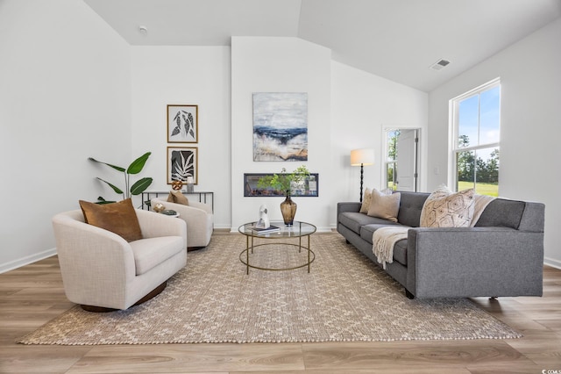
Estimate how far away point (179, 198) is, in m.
3.387
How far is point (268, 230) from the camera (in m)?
2.502
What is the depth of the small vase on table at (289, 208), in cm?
274.3
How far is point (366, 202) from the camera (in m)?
3.525
